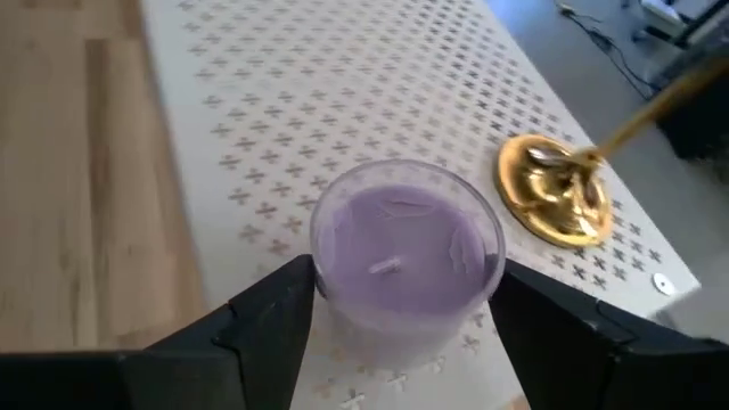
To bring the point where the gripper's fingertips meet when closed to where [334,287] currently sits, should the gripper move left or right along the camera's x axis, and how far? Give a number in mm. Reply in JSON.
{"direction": "left", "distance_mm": 20}

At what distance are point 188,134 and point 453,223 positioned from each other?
109mm

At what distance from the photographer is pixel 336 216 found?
10.5 centimetres

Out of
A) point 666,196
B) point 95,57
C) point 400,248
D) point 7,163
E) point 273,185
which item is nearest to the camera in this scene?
point 400,248

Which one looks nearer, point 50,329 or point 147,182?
point 50,329

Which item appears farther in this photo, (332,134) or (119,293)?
(119,293)

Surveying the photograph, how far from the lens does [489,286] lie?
95 millimetres

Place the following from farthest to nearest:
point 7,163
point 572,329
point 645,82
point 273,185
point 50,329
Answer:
1. point 645,82
2. point 7,163
3. point 50,329
4. point 273,185
5. point 572,329

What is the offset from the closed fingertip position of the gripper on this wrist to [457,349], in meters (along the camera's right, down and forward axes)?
(0.021, 0.034, 0.025)

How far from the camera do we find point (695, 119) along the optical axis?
2.142 metres

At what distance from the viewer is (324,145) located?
164mm

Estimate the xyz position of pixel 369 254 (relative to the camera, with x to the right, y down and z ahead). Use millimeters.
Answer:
(-1, 13, 100)

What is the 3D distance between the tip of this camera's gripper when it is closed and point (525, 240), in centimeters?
8.7

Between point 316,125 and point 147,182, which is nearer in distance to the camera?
point 316,125

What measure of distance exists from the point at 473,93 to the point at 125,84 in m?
0.306

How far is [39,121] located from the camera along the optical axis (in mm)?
289

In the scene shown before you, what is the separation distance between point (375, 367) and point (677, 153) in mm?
2845

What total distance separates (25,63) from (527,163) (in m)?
0.405

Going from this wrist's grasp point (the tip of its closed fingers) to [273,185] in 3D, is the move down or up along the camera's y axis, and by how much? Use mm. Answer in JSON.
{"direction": "up", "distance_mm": 27}

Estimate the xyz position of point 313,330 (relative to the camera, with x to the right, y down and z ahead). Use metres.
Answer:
(-0.019, 0.042, 0.123)

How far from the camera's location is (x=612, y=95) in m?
2.344

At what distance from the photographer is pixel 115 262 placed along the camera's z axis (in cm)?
25.6

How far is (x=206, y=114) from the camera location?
0.153 m

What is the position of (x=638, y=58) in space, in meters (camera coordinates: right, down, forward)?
(1.961, -1.082, 2.692)

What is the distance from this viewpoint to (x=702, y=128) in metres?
2.111

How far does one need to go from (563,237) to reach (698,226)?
8.005 ft

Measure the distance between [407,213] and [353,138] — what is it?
0.076 m
